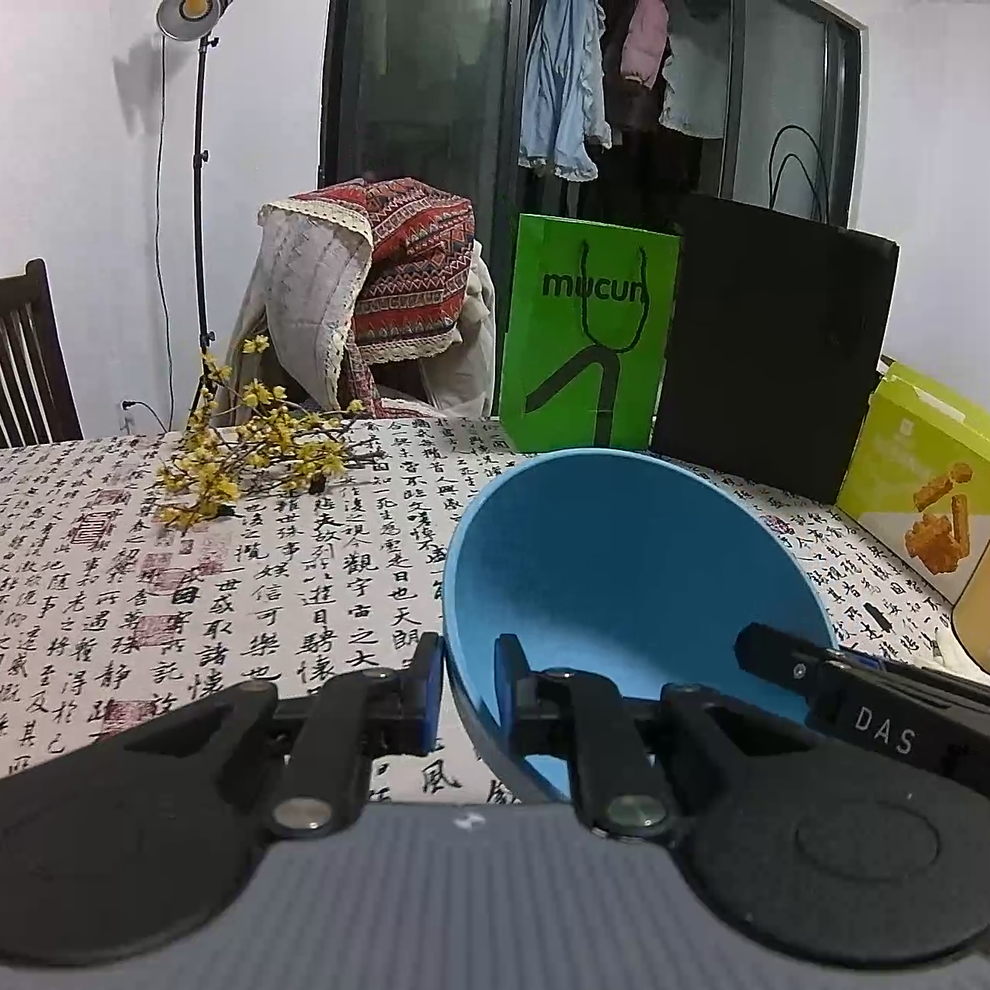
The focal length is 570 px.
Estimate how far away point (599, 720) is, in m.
0.08
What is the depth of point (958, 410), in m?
0.45
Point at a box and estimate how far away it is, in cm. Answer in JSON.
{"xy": [931, 479], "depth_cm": 48.8}
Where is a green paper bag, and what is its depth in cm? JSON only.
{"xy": [592, 290], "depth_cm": 60.8}
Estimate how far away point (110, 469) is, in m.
0.60
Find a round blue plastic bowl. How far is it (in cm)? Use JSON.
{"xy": [618, 565], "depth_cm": 23.8}
